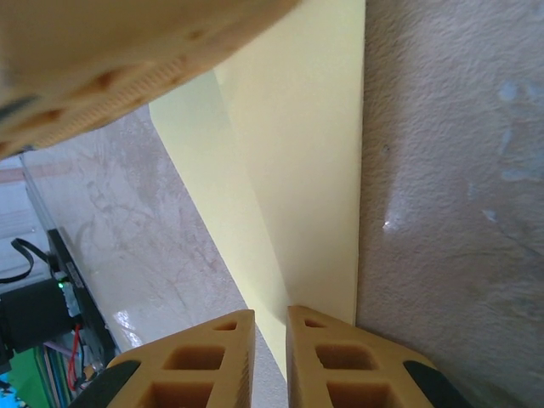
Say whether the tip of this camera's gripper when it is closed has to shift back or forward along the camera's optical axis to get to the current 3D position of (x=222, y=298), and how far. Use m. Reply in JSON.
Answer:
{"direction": "forward", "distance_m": 0.032}

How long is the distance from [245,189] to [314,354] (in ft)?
0.154

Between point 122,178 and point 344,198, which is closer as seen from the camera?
point 344,198

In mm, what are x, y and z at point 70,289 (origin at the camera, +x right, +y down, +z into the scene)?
(-207, 91, 345)

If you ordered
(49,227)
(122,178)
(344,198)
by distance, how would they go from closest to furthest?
(344,198), (122,178), (49,227)

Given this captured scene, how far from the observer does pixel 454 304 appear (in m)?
0.060

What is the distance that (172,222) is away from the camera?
0.476 ft

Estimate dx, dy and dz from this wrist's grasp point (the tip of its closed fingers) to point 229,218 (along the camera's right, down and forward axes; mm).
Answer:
(-14, -29, 13)

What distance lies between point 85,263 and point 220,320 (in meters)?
0.292

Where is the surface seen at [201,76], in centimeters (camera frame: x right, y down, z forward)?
(-2.0, -3.7, 9.8)

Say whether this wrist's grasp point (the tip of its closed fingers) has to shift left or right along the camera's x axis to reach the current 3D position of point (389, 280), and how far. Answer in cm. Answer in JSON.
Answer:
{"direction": "right", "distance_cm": 2.4}

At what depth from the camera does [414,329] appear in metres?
0.067

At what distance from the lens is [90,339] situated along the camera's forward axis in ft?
1.075

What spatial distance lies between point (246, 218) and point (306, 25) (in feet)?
0.175

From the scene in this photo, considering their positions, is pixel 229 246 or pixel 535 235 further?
pixel 229 246

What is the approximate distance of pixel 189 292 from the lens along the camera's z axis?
14.8 centimetres

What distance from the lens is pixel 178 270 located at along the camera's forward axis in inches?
5.95

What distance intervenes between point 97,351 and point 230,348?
31.1 cm

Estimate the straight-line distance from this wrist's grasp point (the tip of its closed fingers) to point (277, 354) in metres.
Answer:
0.018

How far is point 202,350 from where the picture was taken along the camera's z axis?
0.237 ft

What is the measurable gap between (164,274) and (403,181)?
0.444 feet

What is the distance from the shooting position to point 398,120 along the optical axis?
0.061 m

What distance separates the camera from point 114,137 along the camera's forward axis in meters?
0.177

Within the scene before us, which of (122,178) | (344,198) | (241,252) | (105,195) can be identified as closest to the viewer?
(344,198)

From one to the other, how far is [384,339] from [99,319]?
0.320m

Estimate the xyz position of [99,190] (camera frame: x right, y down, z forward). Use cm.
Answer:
(-11.5, -0.7, 22.4)

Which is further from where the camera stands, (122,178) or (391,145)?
(122,178)
